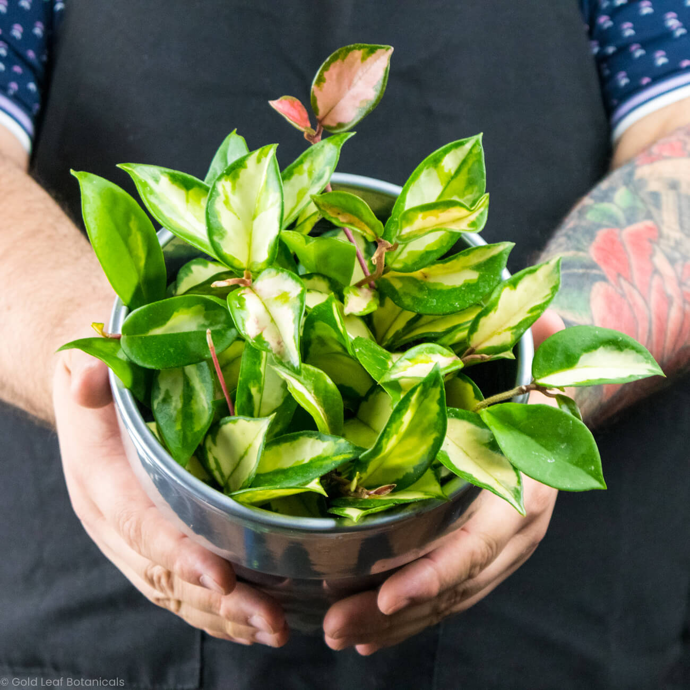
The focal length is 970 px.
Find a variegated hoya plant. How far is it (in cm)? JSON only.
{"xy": [341, 326], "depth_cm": 35.7}
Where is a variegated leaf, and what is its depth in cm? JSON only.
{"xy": [123, 241], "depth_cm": 38.5}
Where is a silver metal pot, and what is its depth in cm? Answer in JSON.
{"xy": [285, 540], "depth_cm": 37.3}
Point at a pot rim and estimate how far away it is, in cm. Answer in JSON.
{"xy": [260, 514], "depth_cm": 35.8}
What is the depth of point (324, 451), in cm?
36.2
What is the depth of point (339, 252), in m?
0.392
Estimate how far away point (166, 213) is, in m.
0.385
